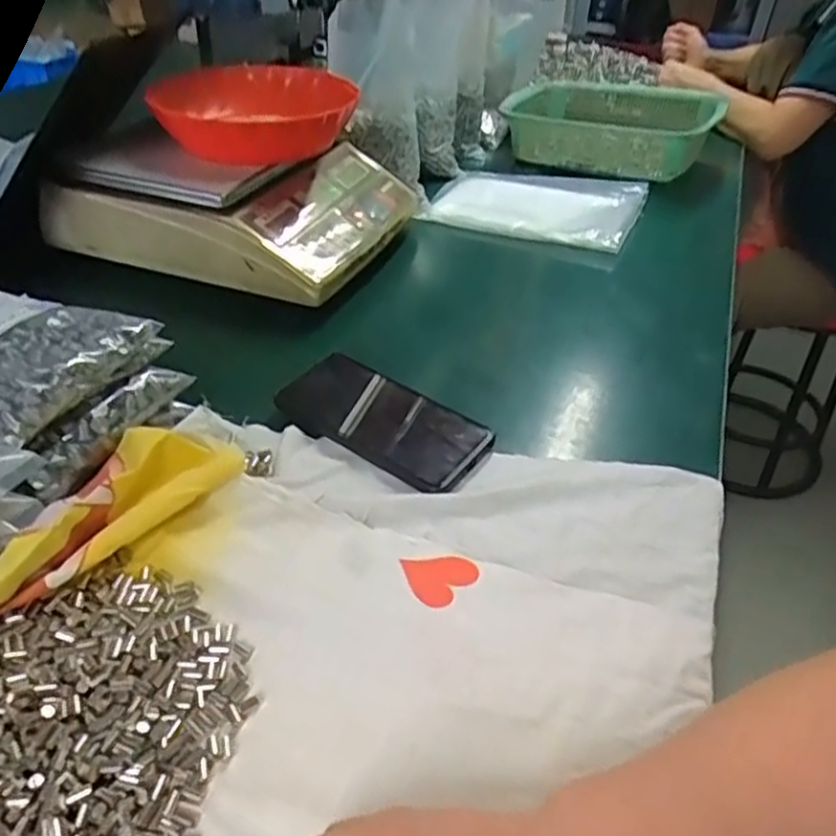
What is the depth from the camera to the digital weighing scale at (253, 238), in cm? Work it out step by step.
Opposite edges: (45, 241), (414, 193)
Physical span across the line of sight ≈ 41.2 cm
Apparent span = √((414 - 45)² + (241 - 193)²) = 372 px
Focal length ≈ 690 px
Distance from the camera = focal length × physical span / apparent span = 690 × 41.2 / 372 = 76.4 cm
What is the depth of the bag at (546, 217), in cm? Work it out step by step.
Opposite edges: (429, 203), (637, 219)
Physical span across the line of sight ≈ 26.5 cm
Apparent span = √((637 - 429)² + (219 - 203)²) = 209 px
Distance from the camera = focal length × physical span / apparent span = 690 × 26.5 / 209 = 87.5 cm
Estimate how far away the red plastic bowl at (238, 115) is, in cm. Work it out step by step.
Opposite edges: (144, 101), (358, 101)
Physical span across the line of sight ≈ 22.1 cm
Apparent span = 358 - 144 = 214 px
Distance from the camera = focal length × physical span / apparent span = 690 × 22.1 / 214 = 71.3 cm
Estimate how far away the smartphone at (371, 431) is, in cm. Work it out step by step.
Opposite edges: (295, 378), (473, 467)
Physical span across the line of sight ≈ 15.1 cm
Apparent span = √((473 - 295)² + (467 - 378)²) = 199 px
Distance from the camera = focal length × physical span / apparent span = 690 × 15.1 / 199 = 52.4 cm
